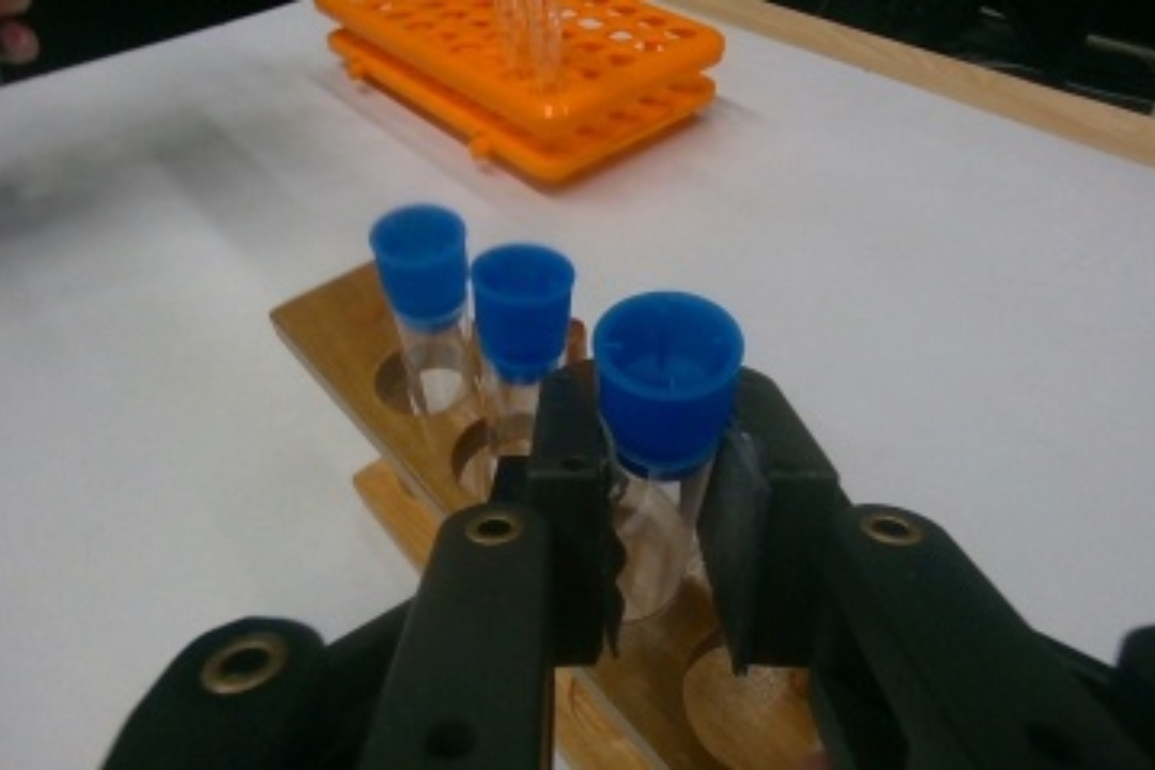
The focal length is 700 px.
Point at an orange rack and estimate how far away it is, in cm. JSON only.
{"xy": [421, 46], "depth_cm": 36.7}
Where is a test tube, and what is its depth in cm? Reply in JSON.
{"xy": [665, 335], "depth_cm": 7.8}
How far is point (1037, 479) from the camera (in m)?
0.224
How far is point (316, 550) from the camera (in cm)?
22.0
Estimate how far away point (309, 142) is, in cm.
39.7
